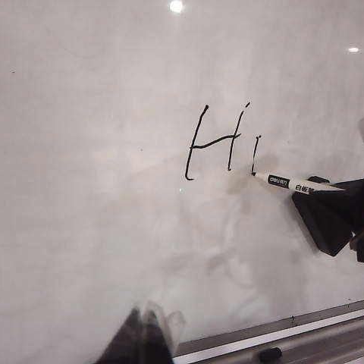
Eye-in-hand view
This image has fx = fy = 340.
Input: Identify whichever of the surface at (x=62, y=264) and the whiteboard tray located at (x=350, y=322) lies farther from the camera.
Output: the whiteboard tray located at (x=350, y=322)
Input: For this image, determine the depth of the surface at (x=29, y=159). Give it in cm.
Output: 32.3 cm
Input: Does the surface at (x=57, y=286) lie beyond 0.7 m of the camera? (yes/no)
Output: no
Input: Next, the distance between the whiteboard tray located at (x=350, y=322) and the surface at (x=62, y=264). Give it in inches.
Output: 20.5 in
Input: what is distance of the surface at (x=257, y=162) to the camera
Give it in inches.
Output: 17.5 in
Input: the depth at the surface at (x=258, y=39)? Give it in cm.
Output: 40.0 cm
